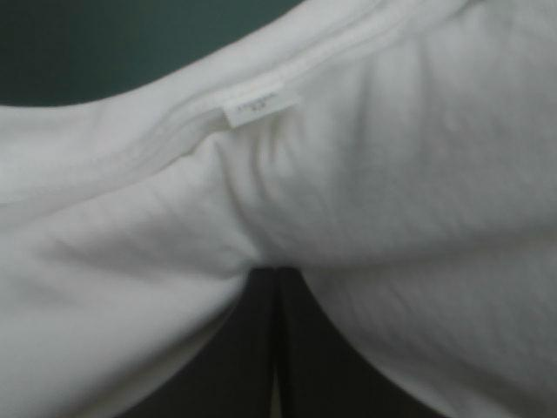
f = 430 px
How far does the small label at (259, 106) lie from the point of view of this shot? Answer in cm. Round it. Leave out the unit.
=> 12
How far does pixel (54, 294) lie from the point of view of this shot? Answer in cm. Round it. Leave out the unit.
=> 11
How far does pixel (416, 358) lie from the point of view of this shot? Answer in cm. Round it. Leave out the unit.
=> 12
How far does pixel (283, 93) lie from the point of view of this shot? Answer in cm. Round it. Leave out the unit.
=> 12
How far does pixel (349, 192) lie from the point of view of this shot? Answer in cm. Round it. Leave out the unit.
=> 12
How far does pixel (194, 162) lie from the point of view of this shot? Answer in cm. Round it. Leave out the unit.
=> 11
